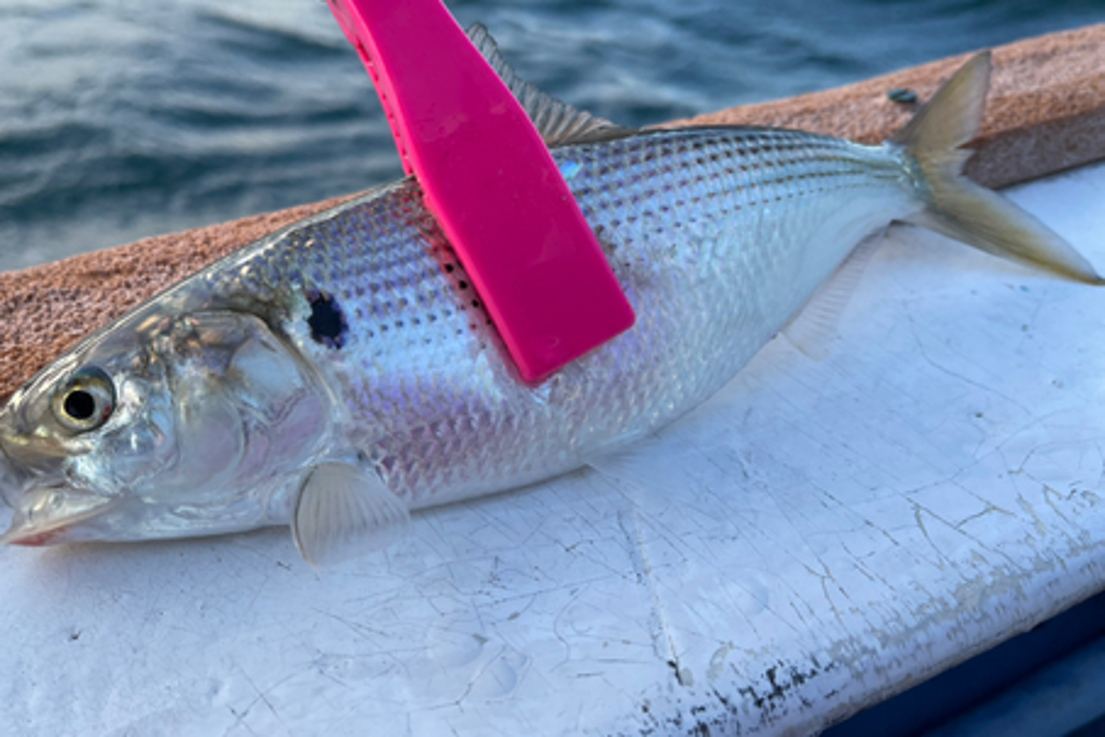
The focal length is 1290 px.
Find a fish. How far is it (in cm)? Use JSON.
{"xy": [423, 359], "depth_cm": 26.5}
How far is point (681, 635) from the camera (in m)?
0.247
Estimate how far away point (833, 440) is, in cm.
29.3
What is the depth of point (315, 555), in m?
0.255
